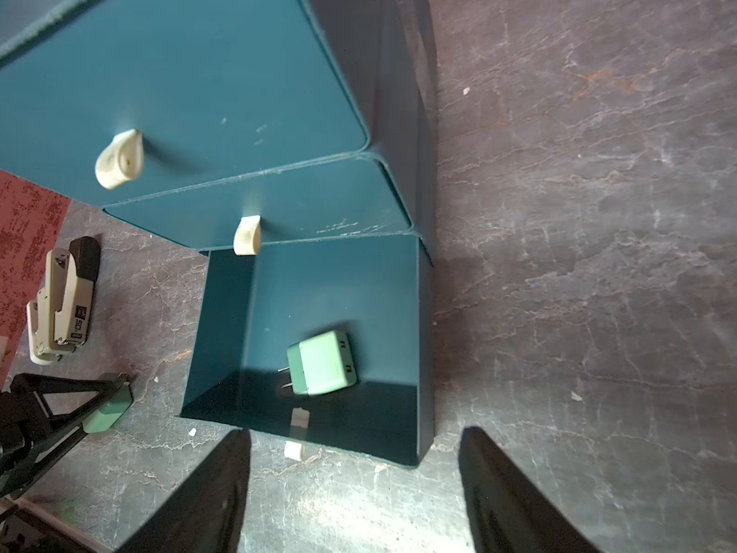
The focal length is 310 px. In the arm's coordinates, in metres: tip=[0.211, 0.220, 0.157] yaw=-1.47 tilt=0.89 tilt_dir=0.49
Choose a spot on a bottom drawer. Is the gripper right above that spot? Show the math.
Bottom drawer: pixel (344, 297)
Spot straight below the gripper: (425, 419)
Gap right in the image ≈ -0.074 m
Gap up in the image ≈ 0.087 m
Image right, in the arm's axes = (cos(yaw), sin(yaw)) = (cos(-1.47), sin(-1.47)) = (0.101, -0.995)
Image up, in the arm's axes = (-sin(yaw), cos(yaw)) = (0.995, 0.101)
Move = gap right × image right + gap up × image up = -0.074 × (0.101, -0.995) + 0.087 × (0.995, 0.101) = (0.079, 0.082) m
Target = tip + move = (0.211, 0.220) + (0.079, 0.082) = (0.290, 0.302) m
Length of the move = √(0.079² + 0.082²) = 0.114 m
Lined up (within 0.02 m)? 0.114 ≥ 0.02, so no
